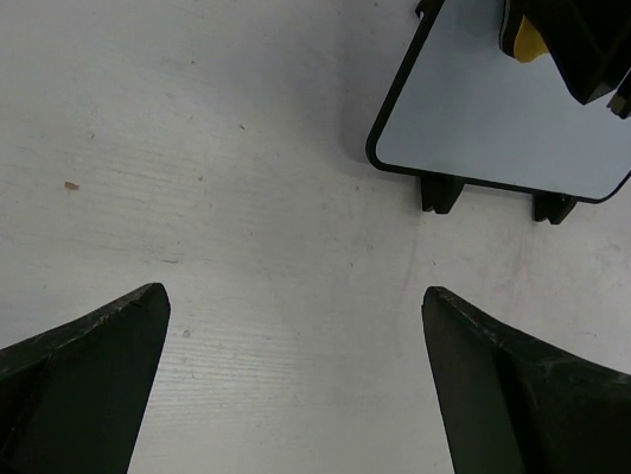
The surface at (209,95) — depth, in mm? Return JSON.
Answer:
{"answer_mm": 284}
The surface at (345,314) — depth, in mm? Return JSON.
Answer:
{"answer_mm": 336}
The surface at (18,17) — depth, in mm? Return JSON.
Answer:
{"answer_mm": 235}
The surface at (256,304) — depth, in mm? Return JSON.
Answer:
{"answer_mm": 301}
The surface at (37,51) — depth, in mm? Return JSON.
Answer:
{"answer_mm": 239}
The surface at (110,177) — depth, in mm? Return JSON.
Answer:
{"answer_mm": 257}
